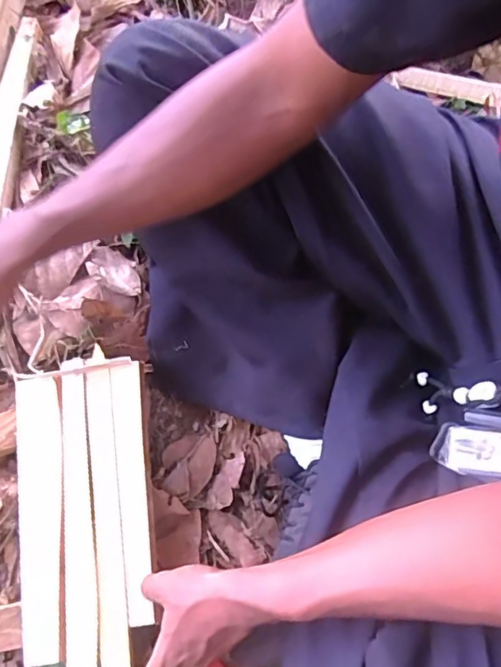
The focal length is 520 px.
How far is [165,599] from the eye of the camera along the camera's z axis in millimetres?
428

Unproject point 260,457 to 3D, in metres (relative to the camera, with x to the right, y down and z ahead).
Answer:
(0.006, 0.133, 0.568)

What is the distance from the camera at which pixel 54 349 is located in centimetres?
56.3

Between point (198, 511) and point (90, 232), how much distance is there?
1.039 feet

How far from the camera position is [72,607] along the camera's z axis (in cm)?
47.7

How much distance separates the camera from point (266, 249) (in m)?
0.44

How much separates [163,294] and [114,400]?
12.3 centimetres

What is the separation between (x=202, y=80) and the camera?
346 mm

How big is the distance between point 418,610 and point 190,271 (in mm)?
293

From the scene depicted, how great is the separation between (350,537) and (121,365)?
0.28m

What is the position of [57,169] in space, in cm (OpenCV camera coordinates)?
(-23.5, -19.8, 60.3)

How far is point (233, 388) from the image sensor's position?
1.798 ft

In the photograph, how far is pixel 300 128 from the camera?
1.136 ft

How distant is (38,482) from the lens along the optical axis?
0.51m

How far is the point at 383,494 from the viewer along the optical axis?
0.44 meters

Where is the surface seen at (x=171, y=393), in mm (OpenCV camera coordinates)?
(-93, 67, 583)

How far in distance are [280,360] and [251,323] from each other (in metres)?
0.04
